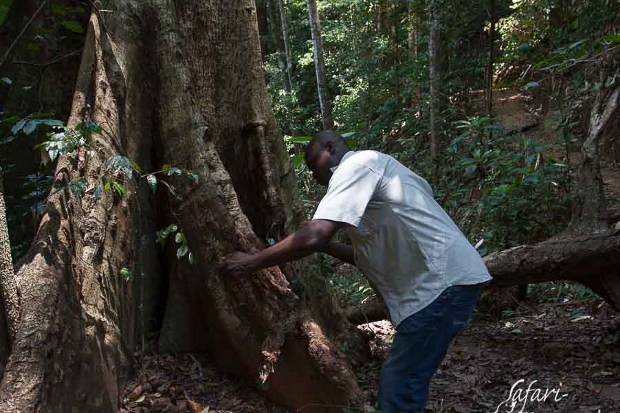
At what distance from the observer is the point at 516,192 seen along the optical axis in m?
6.84

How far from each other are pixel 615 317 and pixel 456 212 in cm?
408

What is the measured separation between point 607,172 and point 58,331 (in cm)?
1054

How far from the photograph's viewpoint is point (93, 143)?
2.99m

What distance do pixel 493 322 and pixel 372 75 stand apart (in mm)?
12463

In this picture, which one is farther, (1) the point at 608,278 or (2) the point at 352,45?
(2) the point at 352,45

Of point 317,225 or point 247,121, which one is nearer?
point 317,225

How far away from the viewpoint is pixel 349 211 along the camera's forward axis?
2.69 m

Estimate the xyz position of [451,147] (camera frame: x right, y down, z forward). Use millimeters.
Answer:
(2299, -962, 9243)

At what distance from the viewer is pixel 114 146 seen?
3.15 meters

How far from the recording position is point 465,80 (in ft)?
43.8

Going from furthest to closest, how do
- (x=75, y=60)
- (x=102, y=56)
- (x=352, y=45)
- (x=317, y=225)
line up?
(x=352, y=45) > (x=75, y=60) > (x=102, y=56) > (x=317, y=225)

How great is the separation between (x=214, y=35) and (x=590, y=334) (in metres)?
3.85

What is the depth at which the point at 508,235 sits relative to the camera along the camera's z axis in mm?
6585

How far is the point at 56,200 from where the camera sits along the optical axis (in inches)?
109

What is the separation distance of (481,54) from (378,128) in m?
3.77

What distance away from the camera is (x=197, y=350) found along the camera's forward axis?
3816 mm

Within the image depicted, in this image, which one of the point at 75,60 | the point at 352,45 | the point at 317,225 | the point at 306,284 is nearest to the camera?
the point at 317,225

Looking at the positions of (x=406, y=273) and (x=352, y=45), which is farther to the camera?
(x=352, y=45)

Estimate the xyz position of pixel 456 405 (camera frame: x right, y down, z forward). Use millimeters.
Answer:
(1001, 1368, 3859)

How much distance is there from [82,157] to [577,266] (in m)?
3.64

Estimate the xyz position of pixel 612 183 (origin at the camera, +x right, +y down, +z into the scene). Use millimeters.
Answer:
(5195, -387, 9796)

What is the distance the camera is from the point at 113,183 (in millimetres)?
2782
